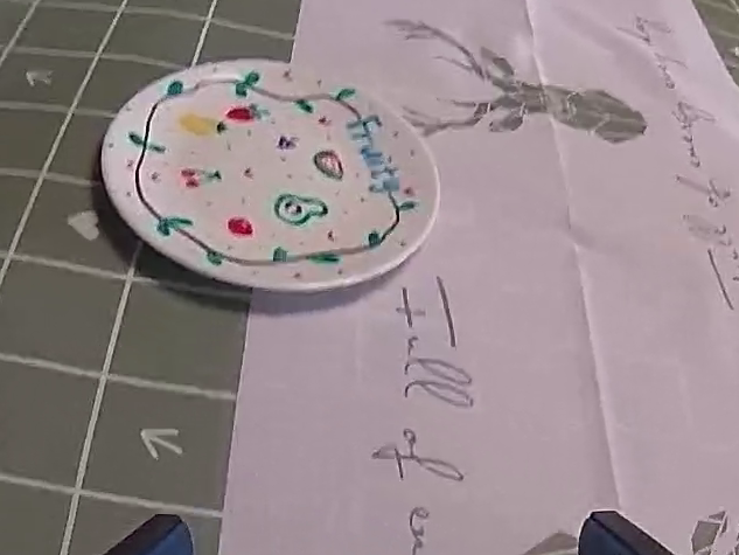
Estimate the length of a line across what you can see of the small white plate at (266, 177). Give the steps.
Actual size ≈ 14.6 cm
Opposite edges: (111, 124), (427, 232)
Size in the image = √((427 - 111)² + (232 - 124)²) = 334 px
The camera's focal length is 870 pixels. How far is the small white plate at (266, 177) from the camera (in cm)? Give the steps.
Distance from the camera = focal length × actual size / size in the image = 870 × 14.6 / 334 = 38.0 cm
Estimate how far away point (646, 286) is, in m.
0.389
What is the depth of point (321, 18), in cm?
47.2
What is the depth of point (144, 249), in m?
0.338
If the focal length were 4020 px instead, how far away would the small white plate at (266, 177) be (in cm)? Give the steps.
Distance from the camera = focal length × actual size / size in the image = 4020 × 14.6 / 334 = 175.7 cm
